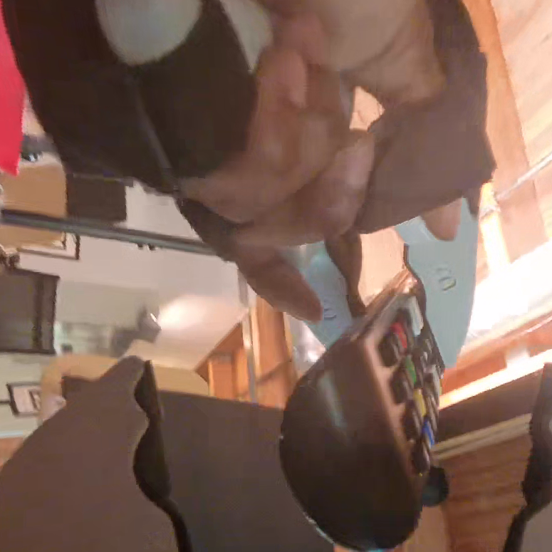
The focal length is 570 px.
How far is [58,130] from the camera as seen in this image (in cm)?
12.0

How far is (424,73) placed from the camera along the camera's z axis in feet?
0.500

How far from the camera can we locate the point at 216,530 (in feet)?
2.443

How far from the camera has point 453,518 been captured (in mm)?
3445

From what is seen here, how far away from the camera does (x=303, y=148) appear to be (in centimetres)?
12.4

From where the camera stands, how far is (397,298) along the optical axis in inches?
6.40

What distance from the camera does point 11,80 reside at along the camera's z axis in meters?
0.457

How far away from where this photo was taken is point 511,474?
3.090 m
